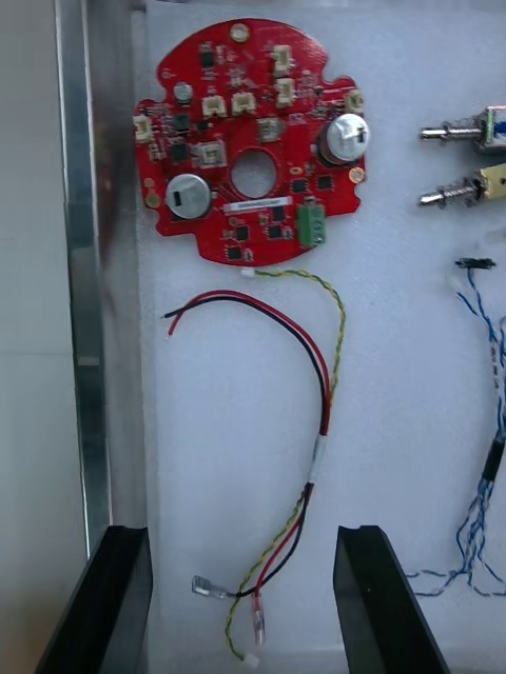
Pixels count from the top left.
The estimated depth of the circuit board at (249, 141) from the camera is 162 millimetres.
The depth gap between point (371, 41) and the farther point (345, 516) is 32 millimetres.
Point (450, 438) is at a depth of 194 millimetres.
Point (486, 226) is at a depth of 180 millimetres.
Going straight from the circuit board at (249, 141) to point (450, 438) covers 160 millimetres.
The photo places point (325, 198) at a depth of 171 millimetres.
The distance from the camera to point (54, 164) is 174 millimetres.
